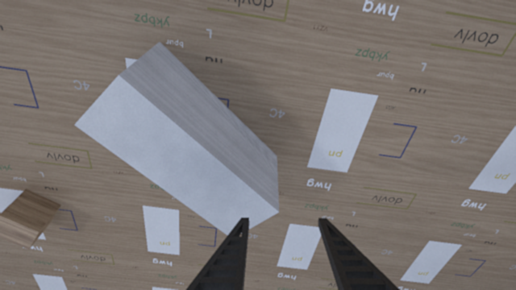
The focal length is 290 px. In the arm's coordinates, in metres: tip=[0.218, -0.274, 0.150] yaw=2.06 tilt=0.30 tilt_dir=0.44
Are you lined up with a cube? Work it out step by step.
Cube: at (27, 218)
Spot straight below the gripper: (278, 122)
Gap right in the picture ~ -0.235 m
Gap up in the picture ~ -0.090 m
Picture right, in the arm's axes = (cos(yaw), sin(yaw)) = (cos(2.06), sin(2.06)) = (-0.470, 0.883)
Picture up, in the arm's axes = (-sin(yaw), cos(yaw)) = (-0.883, -0.470)
Move = gap right * picture right + gap up * picture up = -0.235 * (-0.470, 0.883) + (-0.090) * (-0.883, -0.470) = (0.190, -0.165) m
New position = tip + move = (0.218, -0.274) + (0.190, -0.165) = (0.408, -0.439) m
Length of the move = sqrt(0.190**2 + (-0.165)**2) = 0.252 m
Lined up (within 0.02 m)? 0.252 >= 0.02, so no
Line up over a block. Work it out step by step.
Block: at (185, 141)
Spot straight below the gripper: (278, 122)
Gap right in the picture ~ -0.056 m
Gap up in the picture ~ 0.024 m, after correcting for the viewing angle (in raw pixels, the point is below the landing spot)
Picture right, in the arm's axes = (cos(yaw), sin(yaw)) = (cos(2.06), sin(2.06)) = (-0.470, 0.883)
Picture up, in the arm's axes = (-sin(yaw), cos(yaw)) = (-0.883, -0.470)
Move = gap right * picture right + gap up * picture up = -0.056 * (-0.470, 0.883) + 0.024 * (-0.883, -0.470) = (0.005, -0.061) m
New position = tip + move = (0.218, -0.274) + (0.005, -0.061) = (0.223, -0.335) m
Length of the move = sqrt(0.005**2 + (-0.061)**2) = 0.061 m
Lined up before moving (within 0.02 m)? 0.061 >= 0.02, so no
